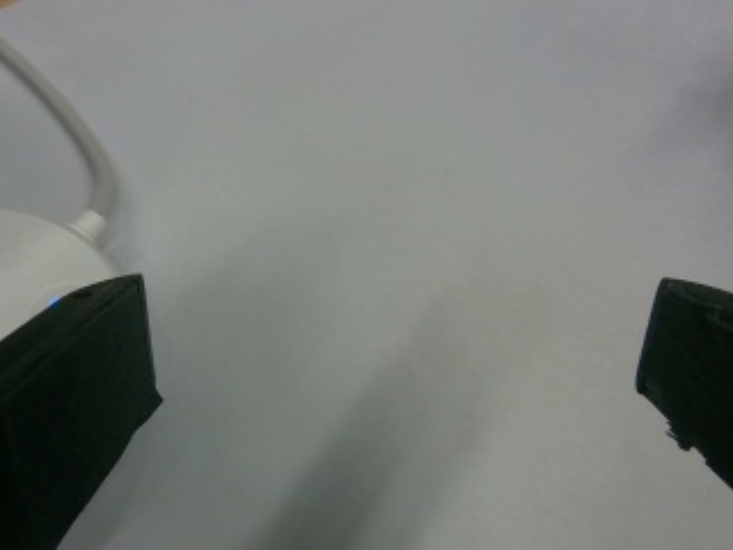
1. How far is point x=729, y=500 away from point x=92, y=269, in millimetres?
237 millimetres
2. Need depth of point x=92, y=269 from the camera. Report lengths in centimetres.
16.0 centimetres
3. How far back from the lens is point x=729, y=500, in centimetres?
18.2 centimetres
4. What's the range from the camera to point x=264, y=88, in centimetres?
25.6 centimetres
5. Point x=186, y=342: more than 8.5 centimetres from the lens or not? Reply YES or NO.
YES
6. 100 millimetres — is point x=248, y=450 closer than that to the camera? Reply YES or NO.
NO
